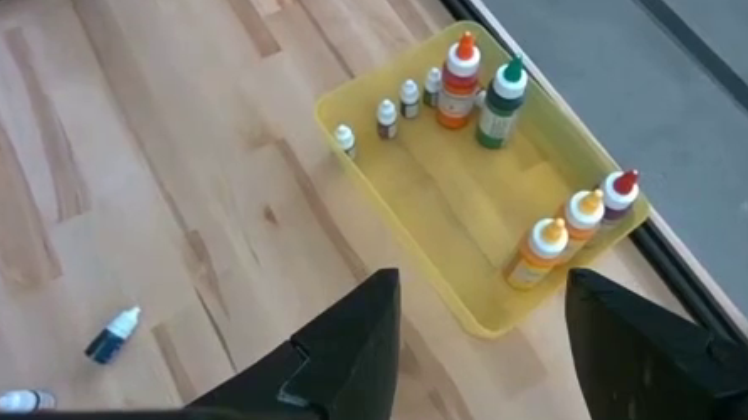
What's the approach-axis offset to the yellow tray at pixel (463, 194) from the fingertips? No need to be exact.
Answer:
Approximately 16 in
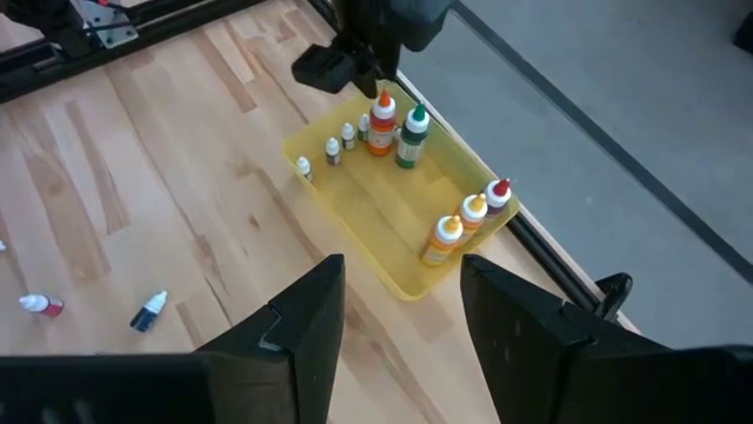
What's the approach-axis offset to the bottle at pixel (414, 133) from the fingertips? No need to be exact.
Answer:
Approximately 15 in
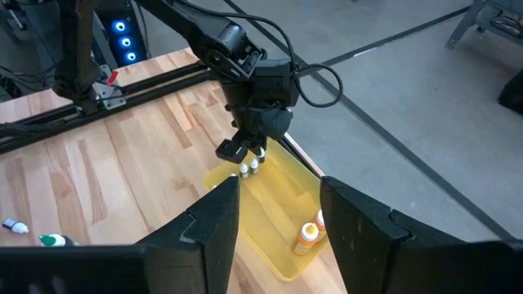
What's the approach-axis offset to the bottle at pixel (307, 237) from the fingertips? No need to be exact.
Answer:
Approximately 10 in
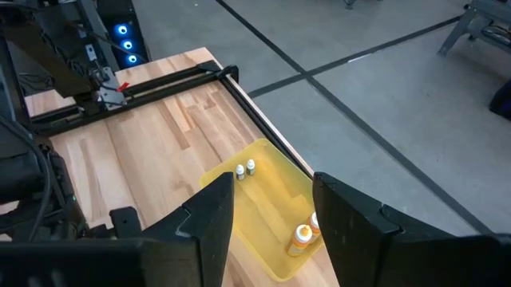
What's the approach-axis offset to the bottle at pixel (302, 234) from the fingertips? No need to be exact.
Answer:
Approximately 10 in
